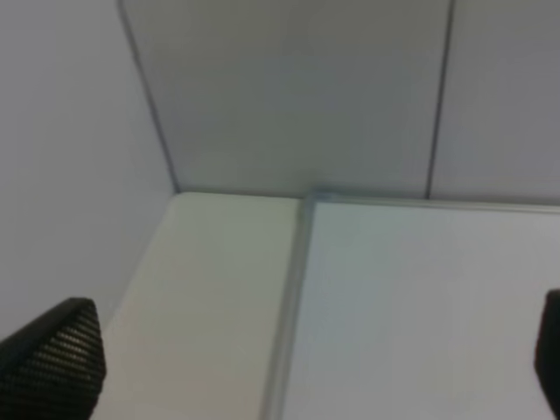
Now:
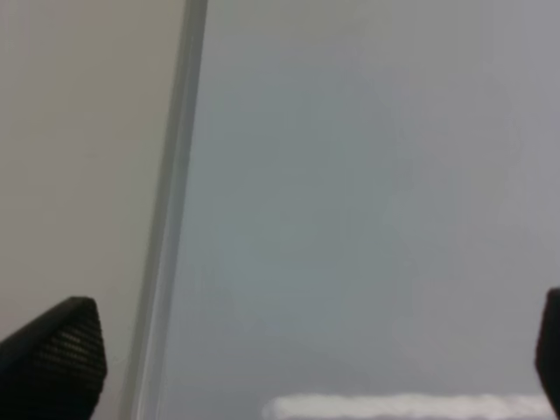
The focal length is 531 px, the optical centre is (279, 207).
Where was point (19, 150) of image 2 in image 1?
[151, 360]
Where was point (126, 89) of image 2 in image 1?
[234, 316]
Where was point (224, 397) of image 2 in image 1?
out of view
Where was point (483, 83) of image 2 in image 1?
[517, 345]
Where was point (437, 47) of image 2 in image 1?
[480, 308]
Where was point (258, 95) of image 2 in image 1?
[334, 334]
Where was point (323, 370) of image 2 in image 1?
out of view
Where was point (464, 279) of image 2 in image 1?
out of view
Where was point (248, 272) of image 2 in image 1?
out of view
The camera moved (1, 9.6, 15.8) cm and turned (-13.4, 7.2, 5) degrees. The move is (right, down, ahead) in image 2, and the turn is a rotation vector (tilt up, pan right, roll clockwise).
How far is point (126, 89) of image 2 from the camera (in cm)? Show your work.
Match in image 1: (234, 316)
Lens distortion: small
With the camera's turn undone = (234, 316) rotated by (13.4, -7.2, -5) degrees = (171, 198)
Disparity in y = 198 − 89 = 109 px
Pixels from centre = 198 − 207 = -9 px
Depth = (focal length × move down − pixels from centre × move ahead) / disparity = (531 × 9.6 − (-9) × 15.8) / 109 = (5097.6 − (-142.2)) / 109 = 5239.8 / 109 = 48.1 cm
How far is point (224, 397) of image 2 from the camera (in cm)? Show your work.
Match in image 1: out of view, so can't triangulate
Estimated depth ≈ 37.0 cm
